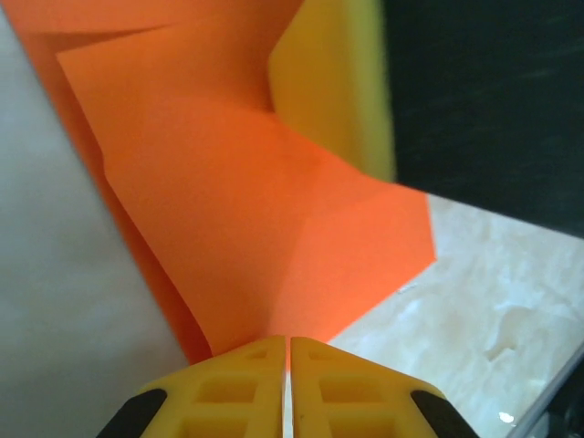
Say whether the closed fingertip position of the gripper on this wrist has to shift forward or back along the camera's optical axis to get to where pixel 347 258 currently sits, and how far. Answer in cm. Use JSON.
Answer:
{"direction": "forward", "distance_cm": 1.7}

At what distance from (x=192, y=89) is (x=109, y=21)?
0.061ft

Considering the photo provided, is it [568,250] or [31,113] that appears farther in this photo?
[568,250]

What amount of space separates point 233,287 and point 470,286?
0.384 feet

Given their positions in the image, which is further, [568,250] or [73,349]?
[568,250]

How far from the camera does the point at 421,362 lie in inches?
5.74

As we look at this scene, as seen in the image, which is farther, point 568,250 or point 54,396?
point 568,250

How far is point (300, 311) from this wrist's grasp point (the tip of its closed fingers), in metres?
0.014

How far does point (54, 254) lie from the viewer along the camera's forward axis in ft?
0.224

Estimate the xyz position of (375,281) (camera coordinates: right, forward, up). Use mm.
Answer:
(30, 121, -20)

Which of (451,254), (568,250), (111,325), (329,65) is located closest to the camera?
(329,65)

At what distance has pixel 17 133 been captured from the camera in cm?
6.2

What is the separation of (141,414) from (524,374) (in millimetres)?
235

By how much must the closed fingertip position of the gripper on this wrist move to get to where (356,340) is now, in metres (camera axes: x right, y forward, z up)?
(0.023, 0.027, -0.006)

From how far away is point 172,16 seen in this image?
7.1 centimetres

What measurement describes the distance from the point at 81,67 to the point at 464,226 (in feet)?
0.463

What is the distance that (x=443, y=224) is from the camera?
0.138 m

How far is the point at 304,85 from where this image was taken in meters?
0.065

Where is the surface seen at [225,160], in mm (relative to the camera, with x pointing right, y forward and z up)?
(-14, 83, 14)

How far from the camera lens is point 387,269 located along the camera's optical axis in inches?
4.85

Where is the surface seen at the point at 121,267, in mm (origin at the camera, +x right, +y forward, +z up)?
(-35, 76, -10)

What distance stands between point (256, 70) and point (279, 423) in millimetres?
73

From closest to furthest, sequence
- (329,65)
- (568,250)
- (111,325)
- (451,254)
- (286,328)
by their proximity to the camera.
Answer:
(329,65) → (111,325) → (286,328) → (451,254) → (568,250)

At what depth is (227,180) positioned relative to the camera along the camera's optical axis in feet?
0.276

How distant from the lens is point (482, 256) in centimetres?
15.9

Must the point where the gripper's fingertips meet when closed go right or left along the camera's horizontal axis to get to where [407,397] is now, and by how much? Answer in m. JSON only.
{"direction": "right", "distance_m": 0.020}

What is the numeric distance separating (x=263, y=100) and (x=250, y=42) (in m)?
0.013
